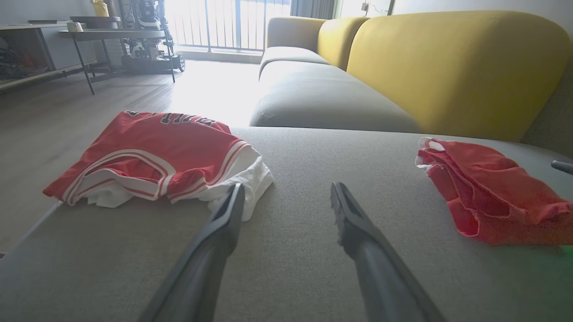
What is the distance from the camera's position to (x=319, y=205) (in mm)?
278

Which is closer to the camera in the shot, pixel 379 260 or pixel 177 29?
pixel 379 260

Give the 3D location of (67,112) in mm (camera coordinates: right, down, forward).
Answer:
(-1533, -408, 1453)

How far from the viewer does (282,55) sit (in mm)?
1833

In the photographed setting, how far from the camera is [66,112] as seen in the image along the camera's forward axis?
1451 mm

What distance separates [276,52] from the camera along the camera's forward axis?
2.027 m

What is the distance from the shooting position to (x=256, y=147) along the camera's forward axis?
39.7cm

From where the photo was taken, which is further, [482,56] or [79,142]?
[79,142]

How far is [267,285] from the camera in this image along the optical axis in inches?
7.84

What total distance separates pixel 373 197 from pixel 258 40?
13.297 ft

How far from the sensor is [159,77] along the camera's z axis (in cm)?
237.5

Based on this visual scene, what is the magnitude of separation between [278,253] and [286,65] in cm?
131.5

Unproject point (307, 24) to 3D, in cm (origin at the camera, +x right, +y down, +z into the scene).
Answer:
(24.1, -171.5, 252.9)

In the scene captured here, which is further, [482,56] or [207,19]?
[207,19]

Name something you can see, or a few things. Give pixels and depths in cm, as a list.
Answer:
- floor [66,112]: 145.2 cm

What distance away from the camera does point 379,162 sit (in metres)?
0.370

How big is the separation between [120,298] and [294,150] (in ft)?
0.994

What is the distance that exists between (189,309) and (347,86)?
1.031m
